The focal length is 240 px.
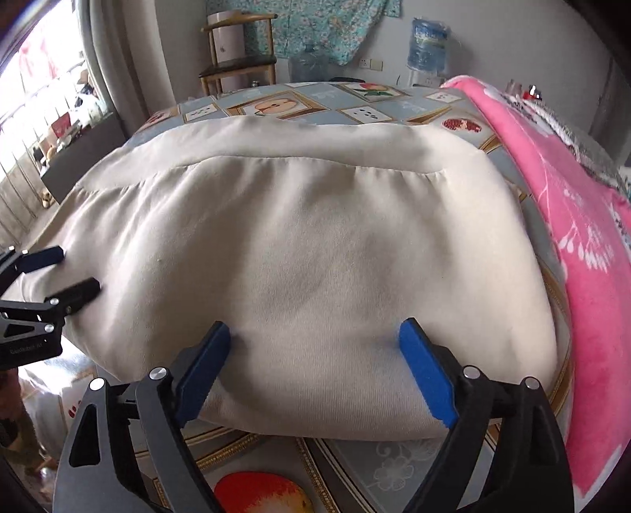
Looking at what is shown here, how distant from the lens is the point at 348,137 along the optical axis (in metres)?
0.192

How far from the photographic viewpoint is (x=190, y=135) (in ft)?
0.665

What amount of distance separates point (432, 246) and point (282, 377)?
4.58 inches

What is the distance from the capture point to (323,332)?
105mm

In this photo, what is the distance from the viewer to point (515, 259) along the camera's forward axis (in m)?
0.110

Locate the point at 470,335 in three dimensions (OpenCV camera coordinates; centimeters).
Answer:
(8.2, 3.9, 10.4)

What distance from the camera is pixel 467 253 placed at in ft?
0.459

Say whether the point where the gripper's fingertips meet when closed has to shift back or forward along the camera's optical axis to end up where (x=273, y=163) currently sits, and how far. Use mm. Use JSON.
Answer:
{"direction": "forward", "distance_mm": 30}

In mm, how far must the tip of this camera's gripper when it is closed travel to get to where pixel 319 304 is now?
22

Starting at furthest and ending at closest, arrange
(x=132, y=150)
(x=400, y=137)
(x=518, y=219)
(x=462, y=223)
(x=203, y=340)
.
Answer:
(x=132, y=150) > (x=400, y=137) > (x=462, y=223) > (x=518, y=219) > (x=203, y=340)

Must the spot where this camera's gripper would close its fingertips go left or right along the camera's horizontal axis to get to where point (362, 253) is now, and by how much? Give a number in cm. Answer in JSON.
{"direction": "right", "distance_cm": 2.6}

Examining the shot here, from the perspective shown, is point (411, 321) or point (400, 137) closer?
point (411, 321)

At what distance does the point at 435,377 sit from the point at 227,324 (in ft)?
0.306

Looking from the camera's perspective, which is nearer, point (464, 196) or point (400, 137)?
point (464, 196)

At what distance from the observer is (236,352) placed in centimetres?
10.1

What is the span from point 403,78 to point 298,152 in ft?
5.821

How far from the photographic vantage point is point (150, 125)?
0.352 m

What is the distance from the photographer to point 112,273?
127 mm

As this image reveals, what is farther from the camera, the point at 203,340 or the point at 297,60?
the point at 297,60

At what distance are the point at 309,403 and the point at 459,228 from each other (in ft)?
0.485

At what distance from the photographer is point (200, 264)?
0.121m

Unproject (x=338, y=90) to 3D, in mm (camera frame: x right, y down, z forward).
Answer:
(47, -319, 373)

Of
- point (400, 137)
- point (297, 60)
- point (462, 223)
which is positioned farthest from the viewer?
point (297, 60)

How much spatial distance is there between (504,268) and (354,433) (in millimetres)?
128

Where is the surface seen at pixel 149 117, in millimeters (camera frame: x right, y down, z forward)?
(-1143, -1000, 1189)

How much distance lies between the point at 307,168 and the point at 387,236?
2.77 inches

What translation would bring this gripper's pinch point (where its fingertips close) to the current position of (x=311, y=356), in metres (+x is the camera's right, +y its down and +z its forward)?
(-0.002, 0.004, -0.032)
